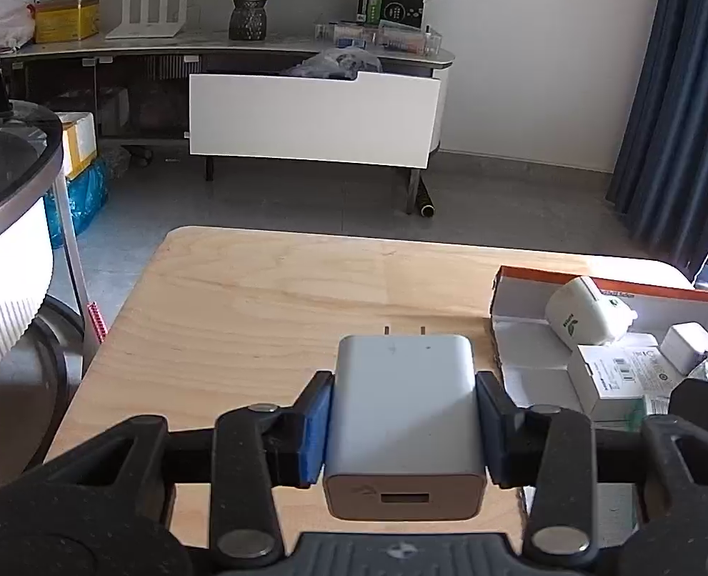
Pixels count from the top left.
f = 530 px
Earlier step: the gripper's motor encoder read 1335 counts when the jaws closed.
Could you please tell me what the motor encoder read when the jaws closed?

The motor encoder read 1335 counts when the jaws closed.

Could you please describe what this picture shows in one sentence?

A black gripper with blue pads holds a white plug-in charger above a wooden table, with an open box of small white items to the right and a desk in the background.

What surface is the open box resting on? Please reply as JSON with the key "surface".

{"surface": "light wooden table"}

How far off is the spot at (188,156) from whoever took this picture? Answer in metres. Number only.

1.67

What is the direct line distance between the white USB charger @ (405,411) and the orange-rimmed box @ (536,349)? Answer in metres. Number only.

0.31

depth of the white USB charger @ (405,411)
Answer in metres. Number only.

0.12

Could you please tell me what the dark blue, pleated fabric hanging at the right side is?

A curtain

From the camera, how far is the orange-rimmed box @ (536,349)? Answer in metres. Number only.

0.41

